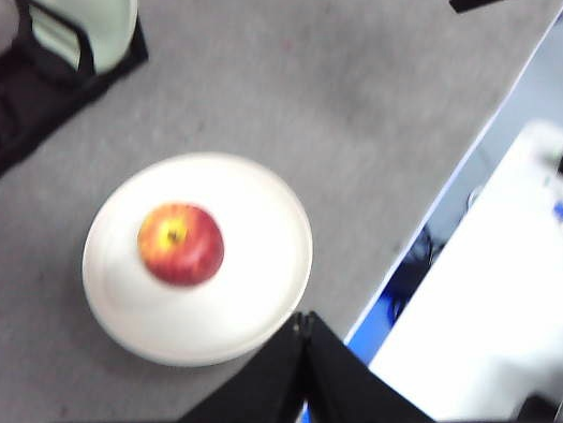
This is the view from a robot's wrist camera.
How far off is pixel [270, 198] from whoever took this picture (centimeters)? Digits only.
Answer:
48.7
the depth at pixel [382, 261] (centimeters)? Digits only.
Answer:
46.8
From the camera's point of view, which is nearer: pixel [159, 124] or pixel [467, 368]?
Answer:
pixel [467, 368]
